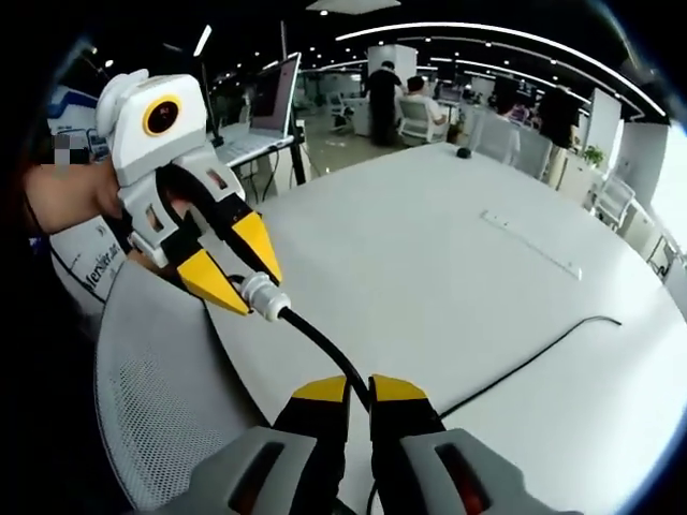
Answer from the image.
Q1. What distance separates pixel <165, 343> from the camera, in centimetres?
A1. The depth is 20.6 centimetres.

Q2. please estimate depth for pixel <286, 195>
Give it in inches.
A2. I'd estimate 22.7 inches.

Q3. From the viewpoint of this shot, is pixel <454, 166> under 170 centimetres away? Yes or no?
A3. Yes.

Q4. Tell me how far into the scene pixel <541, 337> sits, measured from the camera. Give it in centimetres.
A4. The camera is 25.0 centimetres from pixel <541, 337>.

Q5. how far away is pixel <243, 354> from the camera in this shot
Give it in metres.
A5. Roughly 0.268 metres.

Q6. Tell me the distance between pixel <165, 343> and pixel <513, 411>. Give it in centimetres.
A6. My estimate is 44.8 centimetres.

